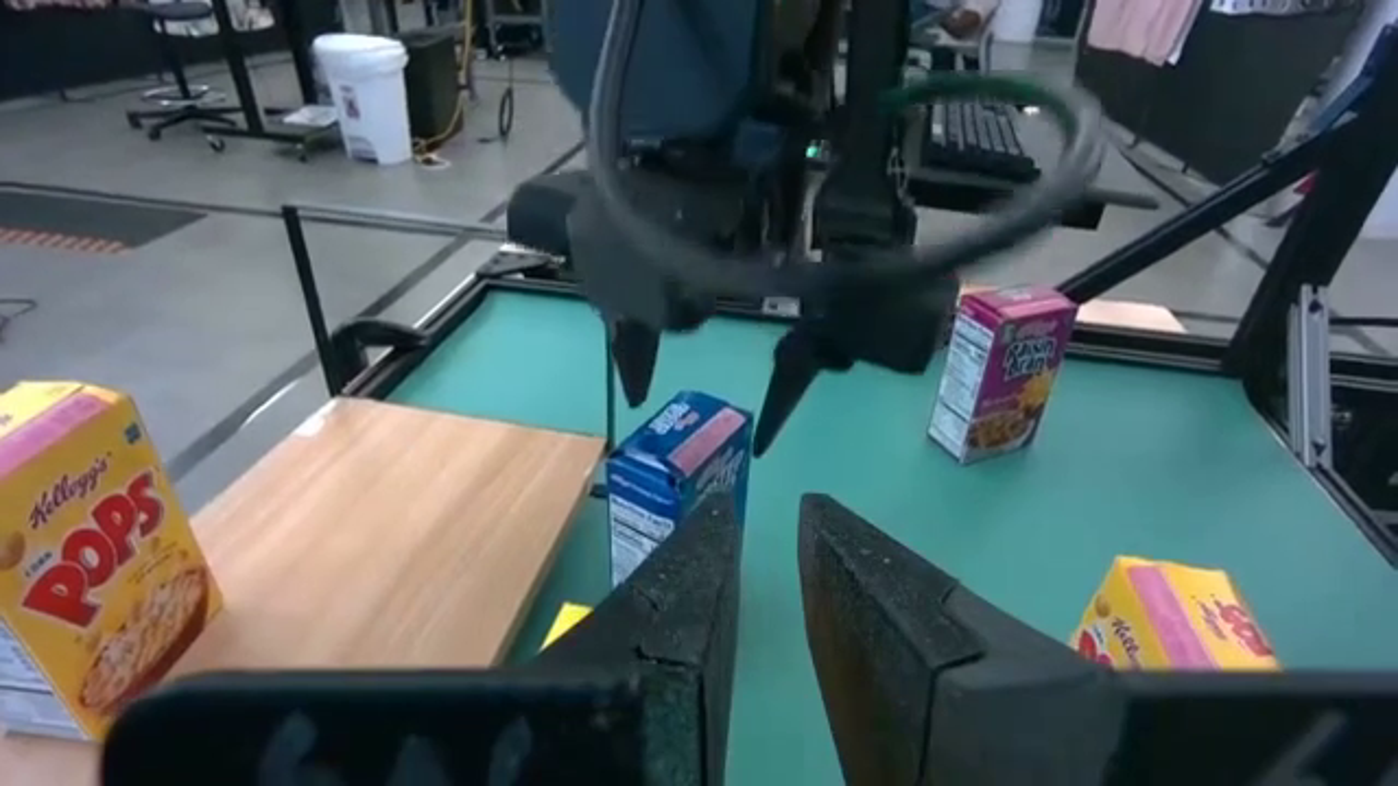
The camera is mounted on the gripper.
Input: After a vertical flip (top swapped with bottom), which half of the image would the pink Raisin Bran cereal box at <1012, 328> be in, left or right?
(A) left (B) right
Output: B
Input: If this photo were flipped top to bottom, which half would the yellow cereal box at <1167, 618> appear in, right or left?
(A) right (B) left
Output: A
